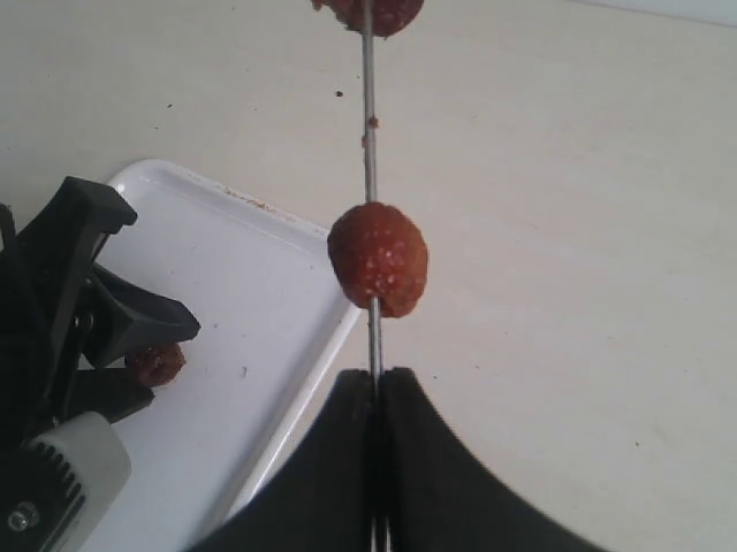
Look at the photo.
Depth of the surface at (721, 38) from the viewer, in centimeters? 32.2
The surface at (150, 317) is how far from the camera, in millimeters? 255
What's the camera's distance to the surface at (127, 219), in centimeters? 22.6
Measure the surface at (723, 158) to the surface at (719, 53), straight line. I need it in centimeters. 7.1
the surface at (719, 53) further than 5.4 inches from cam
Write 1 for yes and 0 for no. 1
